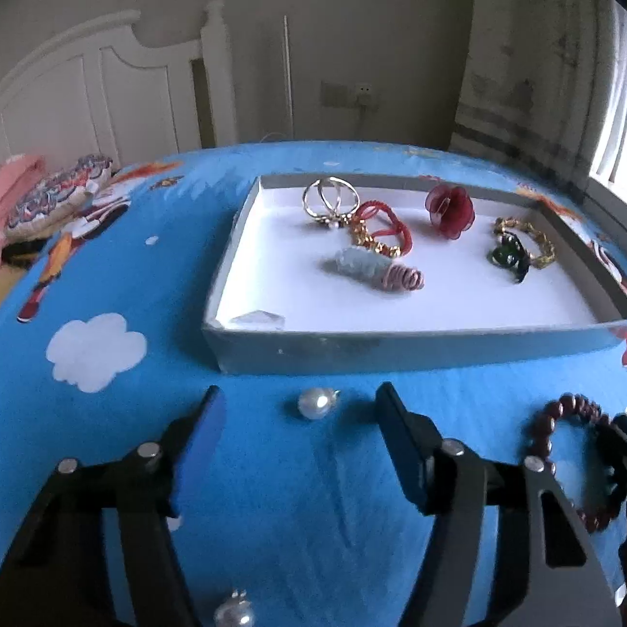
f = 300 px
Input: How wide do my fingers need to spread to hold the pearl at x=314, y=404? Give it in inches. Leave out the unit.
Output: 0.7
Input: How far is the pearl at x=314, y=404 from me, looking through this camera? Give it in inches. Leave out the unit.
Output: 4.6
